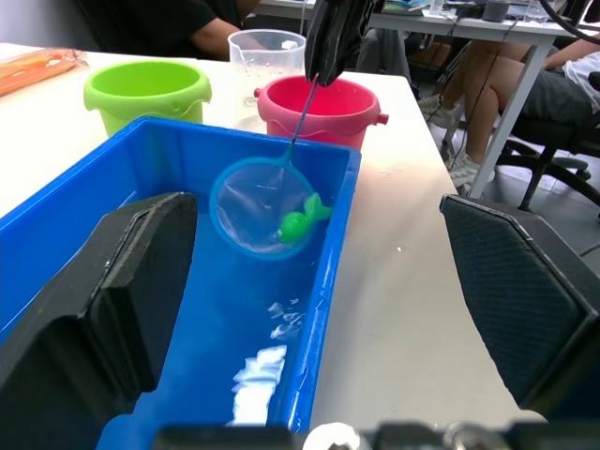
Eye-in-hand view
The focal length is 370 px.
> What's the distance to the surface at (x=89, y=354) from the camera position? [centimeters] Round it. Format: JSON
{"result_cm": 6}
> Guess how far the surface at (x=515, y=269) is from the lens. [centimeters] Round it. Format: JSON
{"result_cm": 7}
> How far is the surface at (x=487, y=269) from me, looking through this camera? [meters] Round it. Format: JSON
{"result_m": 0.08}
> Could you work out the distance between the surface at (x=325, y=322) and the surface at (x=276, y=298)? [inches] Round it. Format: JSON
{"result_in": 3}
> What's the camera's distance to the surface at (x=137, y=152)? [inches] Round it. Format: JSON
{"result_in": 12}
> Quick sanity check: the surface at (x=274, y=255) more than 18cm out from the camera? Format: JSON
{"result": true}
